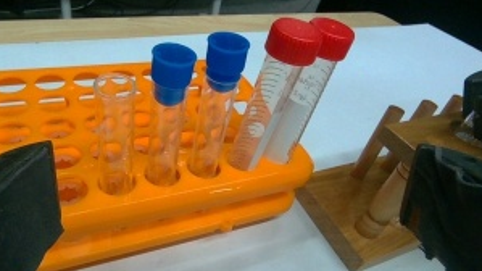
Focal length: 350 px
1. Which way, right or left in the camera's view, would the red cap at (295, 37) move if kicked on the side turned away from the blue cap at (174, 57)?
left
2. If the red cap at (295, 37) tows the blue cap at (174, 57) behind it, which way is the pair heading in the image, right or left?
right
